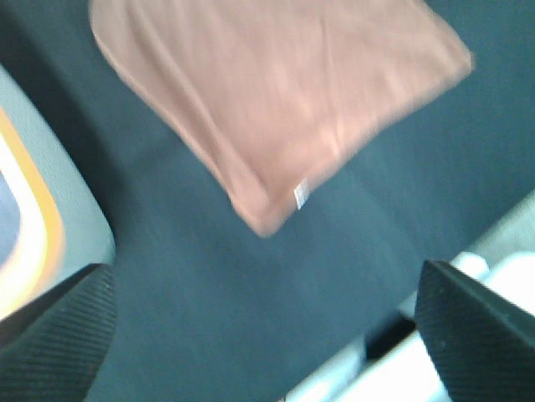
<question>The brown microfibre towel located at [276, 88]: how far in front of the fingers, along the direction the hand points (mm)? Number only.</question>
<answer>373</answer>
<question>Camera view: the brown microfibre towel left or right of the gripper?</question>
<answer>right</answer>
